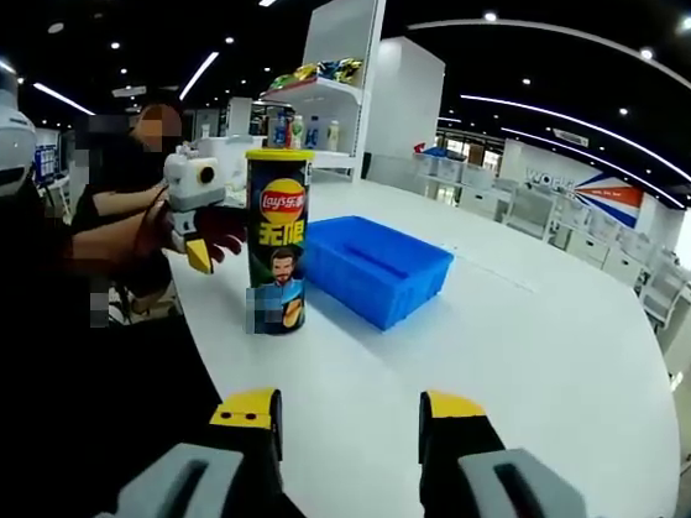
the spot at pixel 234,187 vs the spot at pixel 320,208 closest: The spot at pixel 320,208
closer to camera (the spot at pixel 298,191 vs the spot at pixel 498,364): The spot at pixel 298,191
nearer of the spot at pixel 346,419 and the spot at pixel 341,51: The spot at pixel 346,419
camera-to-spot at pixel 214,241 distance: 13 in
